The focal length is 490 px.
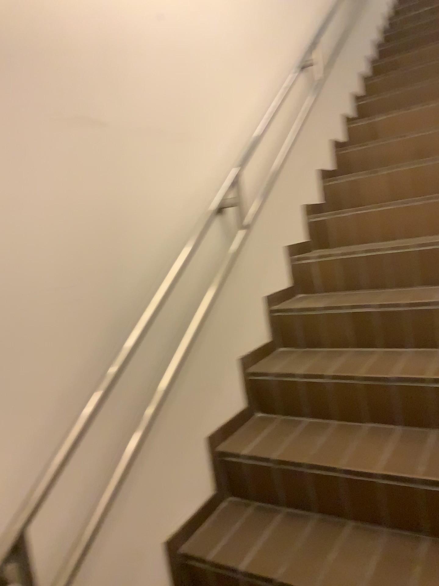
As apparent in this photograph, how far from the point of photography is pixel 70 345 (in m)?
1.14

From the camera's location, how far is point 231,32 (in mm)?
1978

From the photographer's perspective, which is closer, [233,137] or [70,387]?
[70,387]

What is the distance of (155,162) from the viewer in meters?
1.50

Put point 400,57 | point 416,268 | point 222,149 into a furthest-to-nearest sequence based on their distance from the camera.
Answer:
point 400,57 > point 416,268 > point 222,149

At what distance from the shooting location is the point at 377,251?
6.72 feet

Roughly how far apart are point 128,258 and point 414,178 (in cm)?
175

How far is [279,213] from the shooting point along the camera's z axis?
88.3 inches

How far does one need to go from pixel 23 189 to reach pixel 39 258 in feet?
0.52

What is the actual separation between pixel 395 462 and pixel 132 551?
0.76 m

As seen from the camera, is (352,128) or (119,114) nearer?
(119,114)

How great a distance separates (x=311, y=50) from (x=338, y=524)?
2.45m

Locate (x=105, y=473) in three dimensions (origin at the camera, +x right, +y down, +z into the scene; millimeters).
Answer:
(-277, 458, 1190)

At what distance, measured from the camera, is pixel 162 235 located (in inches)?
59.4

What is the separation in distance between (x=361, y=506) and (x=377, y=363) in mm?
494

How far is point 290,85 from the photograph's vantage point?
2467 mm

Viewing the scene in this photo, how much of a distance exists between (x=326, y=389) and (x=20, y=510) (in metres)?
1.04

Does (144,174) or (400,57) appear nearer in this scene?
(144,174)

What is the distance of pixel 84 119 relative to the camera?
1255mm

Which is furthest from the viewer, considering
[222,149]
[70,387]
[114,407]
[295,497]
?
[222,149]

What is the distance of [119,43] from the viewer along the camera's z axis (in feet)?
4.55

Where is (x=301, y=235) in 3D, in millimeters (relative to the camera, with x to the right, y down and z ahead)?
(421, -256, 2453)

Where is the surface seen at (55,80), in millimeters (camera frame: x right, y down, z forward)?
(-397, -500, 1179)
